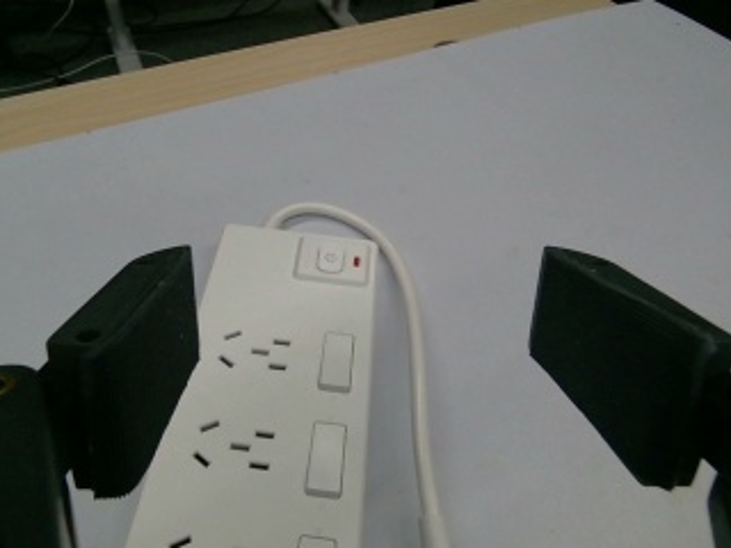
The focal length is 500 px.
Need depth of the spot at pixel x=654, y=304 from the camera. Close to 8.2 cm.
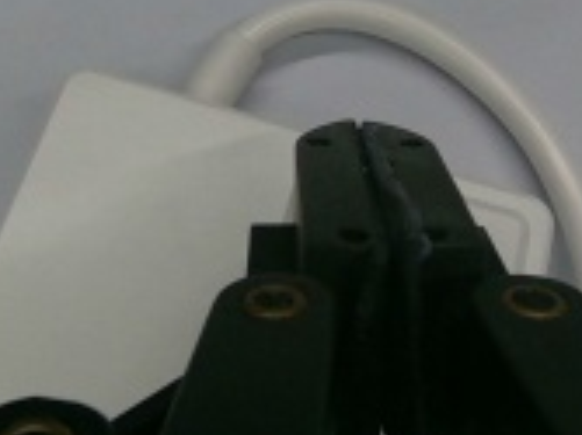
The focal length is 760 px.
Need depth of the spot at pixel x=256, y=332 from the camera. Close to 7.0 cm.
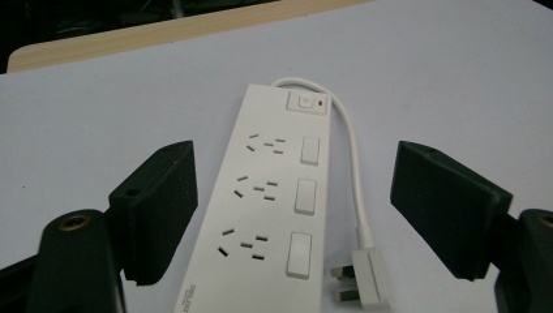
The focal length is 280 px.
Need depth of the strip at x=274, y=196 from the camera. Close to 21.2 cm.
